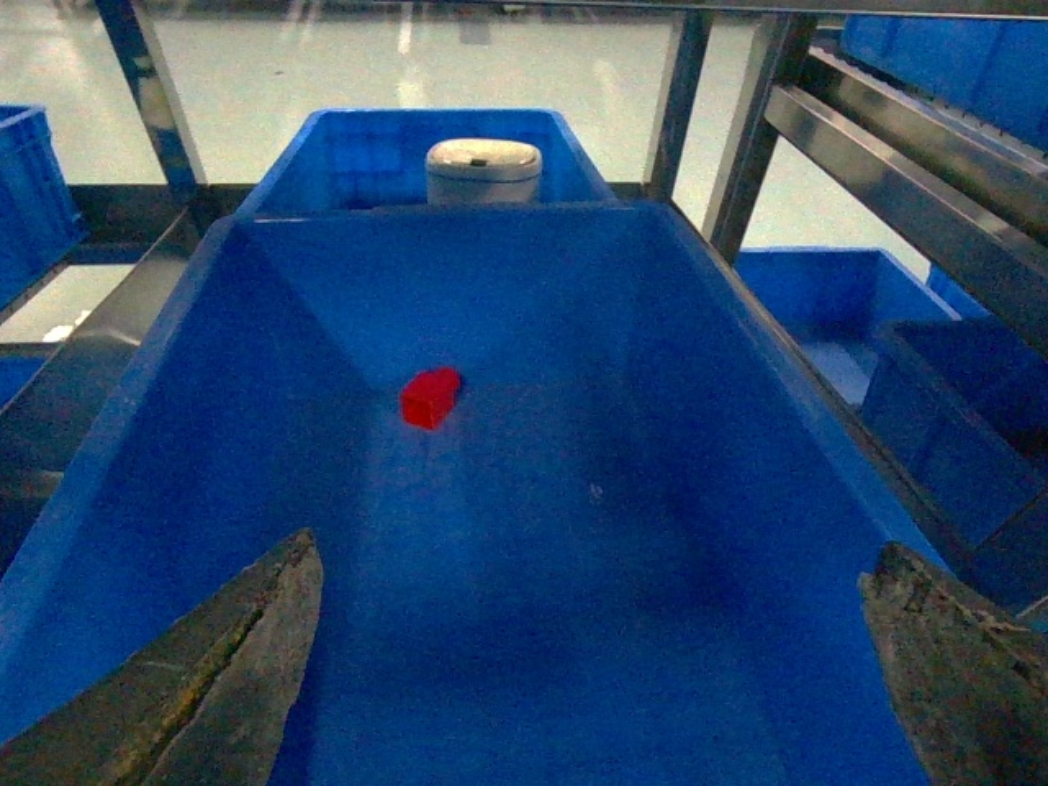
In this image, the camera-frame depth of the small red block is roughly 55.9 cm.
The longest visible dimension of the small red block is 6.3 cm.
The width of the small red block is 4.3 cm.
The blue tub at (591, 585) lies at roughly 44.8 cm from the camera.
